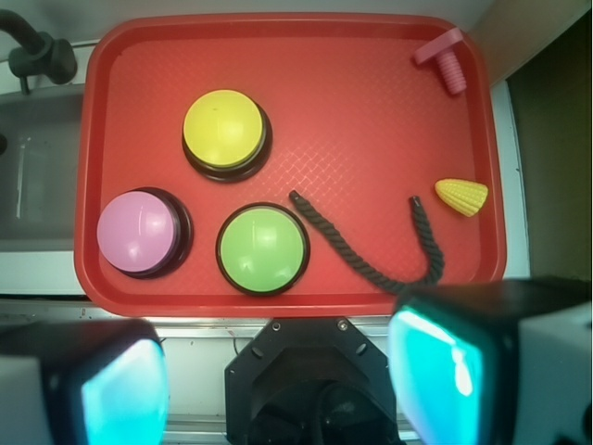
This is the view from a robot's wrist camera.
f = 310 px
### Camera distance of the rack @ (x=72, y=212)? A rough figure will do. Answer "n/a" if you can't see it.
n/a

### If you stretched a string from pixel (x=458, y=175) straight to pixel (x=374, y=36), how long would it be? A rough figure will do.
170 millimeters

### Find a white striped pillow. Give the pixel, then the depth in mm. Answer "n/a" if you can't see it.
n/a

### please estimate depth for pixel (x=280, y=41)
A rough figure will do.
310 millimeters

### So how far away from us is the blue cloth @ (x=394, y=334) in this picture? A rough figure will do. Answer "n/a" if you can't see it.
n/a

### At which pixel can you see the red tray, and how far away, in mm? Answer "n/a" if you can't see it.
(x=371, y=101), 306 millimeters

